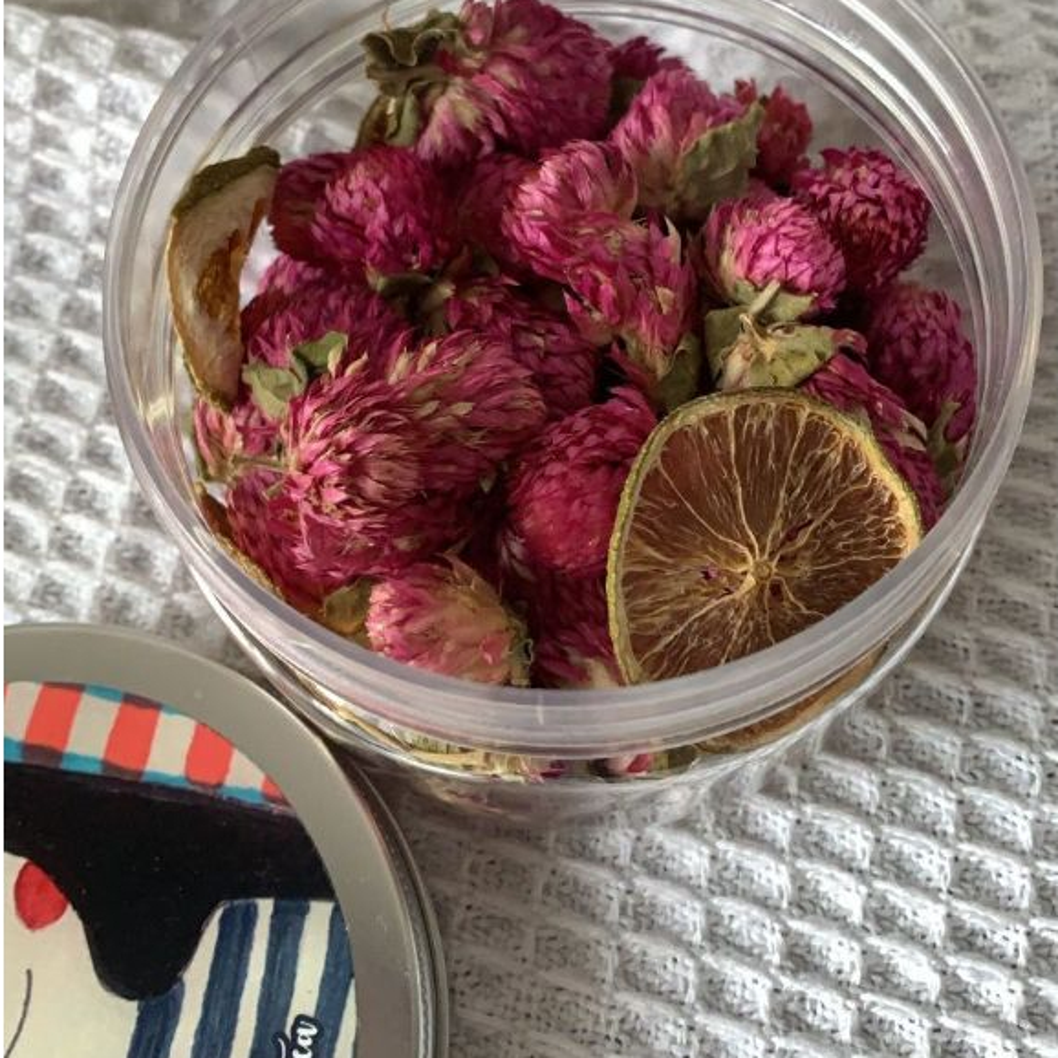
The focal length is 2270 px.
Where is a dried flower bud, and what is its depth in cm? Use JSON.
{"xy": [447, 625], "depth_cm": 27.7}
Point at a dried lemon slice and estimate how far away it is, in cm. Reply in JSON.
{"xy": [749, 529], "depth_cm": 28.1}
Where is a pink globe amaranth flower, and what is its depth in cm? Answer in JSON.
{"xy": [361, 480], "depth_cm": 27.6}
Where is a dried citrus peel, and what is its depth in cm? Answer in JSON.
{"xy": [216, 266], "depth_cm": 29.9}
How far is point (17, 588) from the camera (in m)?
0.345
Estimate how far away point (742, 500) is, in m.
0.282
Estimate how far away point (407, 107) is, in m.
0.311
